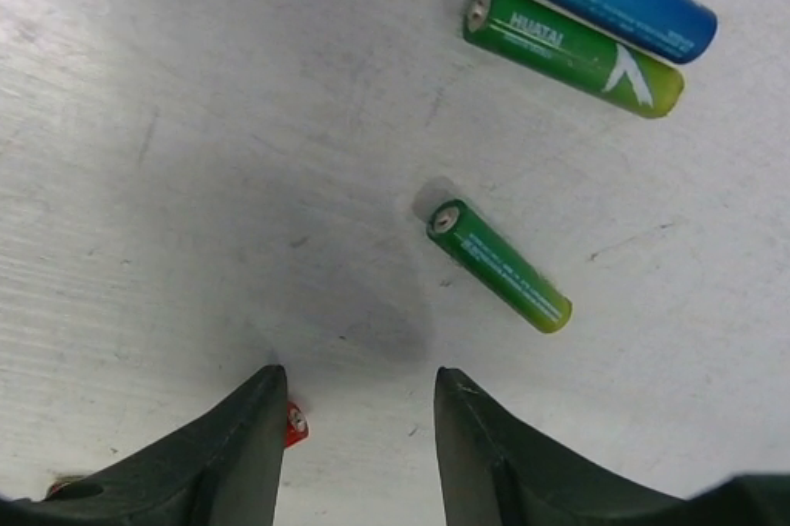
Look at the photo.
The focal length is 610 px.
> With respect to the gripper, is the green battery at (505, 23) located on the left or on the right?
Right
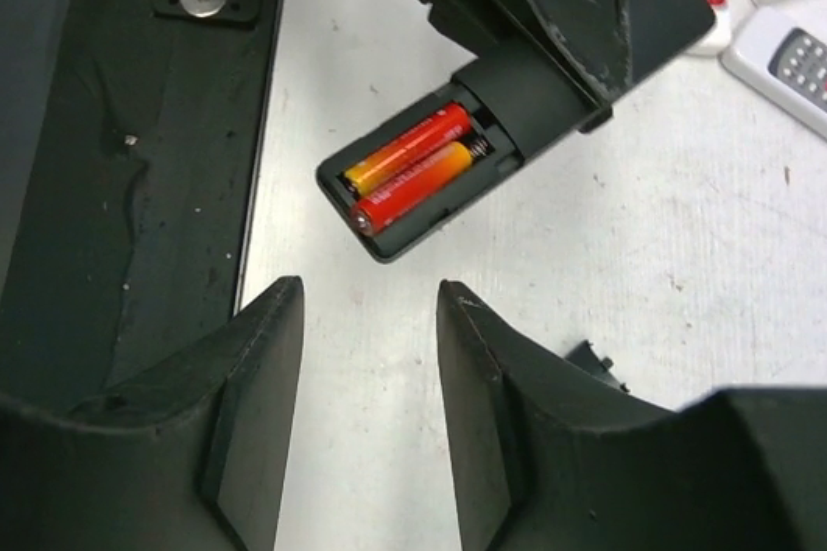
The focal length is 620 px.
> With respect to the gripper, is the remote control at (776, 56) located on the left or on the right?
Right
